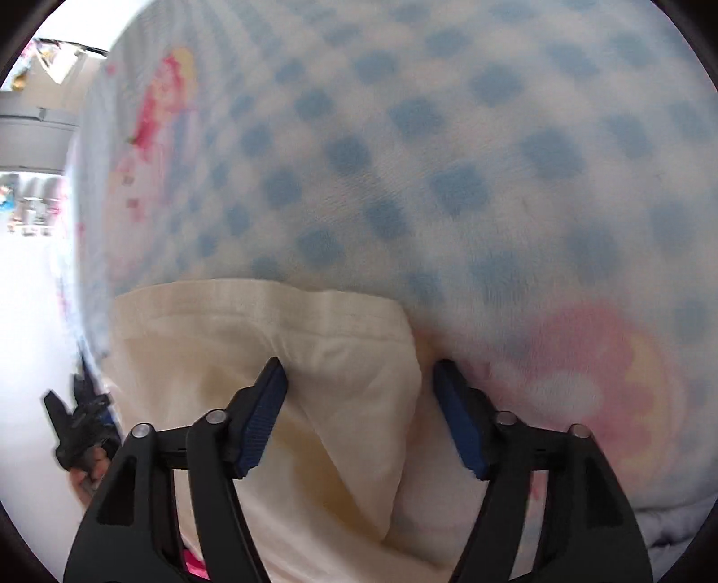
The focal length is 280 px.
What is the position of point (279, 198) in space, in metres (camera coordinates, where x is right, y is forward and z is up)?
(-0.035, 0.116, 0.044)

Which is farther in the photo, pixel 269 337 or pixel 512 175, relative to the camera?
pixel 269 337

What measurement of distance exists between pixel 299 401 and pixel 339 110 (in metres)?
0.130

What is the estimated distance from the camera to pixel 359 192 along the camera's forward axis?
0.100 metres

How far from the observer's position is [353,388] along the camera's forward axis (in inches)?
4.24

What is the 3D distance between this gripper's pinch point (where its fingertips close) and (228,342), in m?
0.070

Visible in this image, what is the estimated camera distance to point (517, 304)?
82 millimetres

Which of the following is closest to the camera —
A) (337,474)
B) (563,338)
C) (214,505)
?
(214,505)

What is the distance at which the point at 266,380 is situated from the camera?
0.103m

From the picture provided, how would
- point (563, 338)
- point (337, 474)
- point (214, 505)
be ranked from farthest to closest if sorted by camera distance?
point (337, 474)
point (563, 338)
point (214, 505)

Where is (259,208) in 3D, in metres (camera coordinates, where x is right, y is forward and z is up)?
(-0.047, 0.122, 0.042)

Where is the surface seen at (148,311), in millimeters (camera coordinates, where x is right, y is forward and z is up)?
(-147, 155, -10)

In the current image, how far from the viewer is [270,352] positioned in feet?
0.400

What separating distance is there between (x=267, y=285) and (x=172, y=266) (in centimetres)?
9.9

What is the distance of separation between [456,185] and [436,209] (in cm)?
1.1

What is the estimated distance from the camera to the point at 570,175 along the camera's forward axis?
0.068m

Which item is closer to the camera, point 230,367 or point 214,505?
point 214,505

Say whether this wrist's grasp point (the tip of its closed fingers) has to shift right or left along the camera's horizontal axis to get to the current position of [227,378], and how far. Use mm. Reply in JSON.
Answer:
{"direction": "left", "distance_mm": 70}

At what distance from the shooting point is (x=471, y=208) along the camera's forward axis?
0.279ft

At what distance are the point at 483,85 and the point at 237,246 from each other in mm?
133

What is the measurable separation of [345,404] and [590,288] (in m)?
0.104

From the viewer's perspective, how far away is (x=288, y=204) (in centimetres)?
11.4

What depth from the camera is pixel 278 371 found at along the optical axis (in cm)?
11.2

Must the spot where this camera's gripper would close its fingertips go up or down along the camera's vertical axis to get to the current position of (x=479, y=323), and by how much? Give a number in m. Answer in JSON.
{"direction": "up", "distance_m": 0.028}

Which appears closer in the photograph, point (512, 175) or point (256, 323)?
point (512, 175)

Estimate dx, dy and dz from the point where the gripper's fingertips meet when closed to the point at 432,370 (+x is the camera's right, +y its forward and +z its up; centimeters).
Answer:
(2.7, -3.0, 0.9)

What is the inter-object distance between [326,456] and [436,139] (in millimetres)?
139
